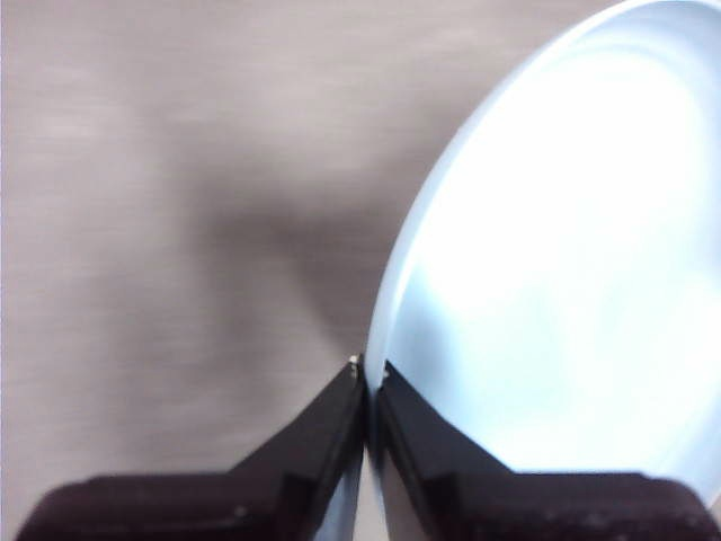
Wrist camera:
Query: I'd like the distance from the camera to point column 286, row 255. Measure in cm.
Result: 29.3 centimeters
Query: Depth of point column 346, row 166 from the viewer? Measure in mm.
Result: 317 millimeters
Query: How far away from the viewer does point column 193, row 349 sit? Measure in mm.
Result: 273 millimeters
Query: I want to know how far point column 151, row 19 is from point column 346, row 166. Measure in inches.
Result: 6.6 inches
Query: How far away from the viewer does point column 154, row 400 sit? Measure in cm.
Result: 26.3 centimeters
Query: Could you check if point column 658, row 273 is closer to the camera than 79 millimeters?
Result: nope
